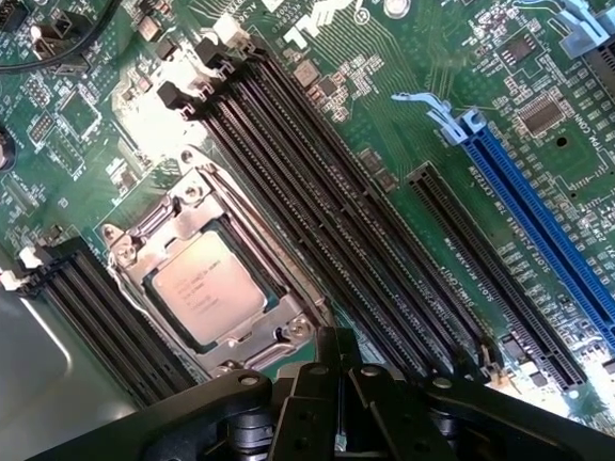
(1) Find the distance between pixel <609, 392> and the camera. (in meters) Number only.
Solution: 0.149
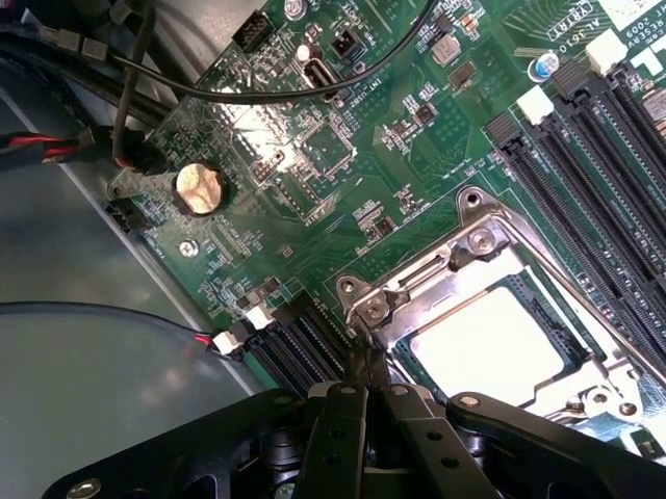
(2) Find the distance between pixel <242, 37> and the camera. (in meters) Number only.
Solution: 0.143
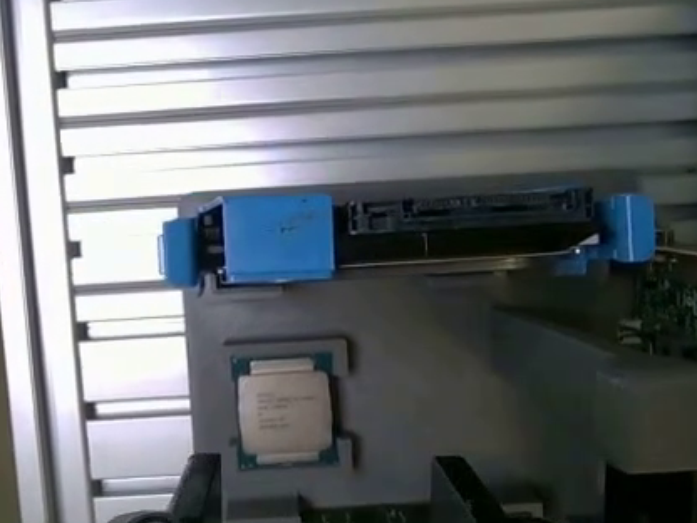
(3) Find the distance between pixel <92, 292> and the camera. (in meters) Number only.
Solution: 0.302
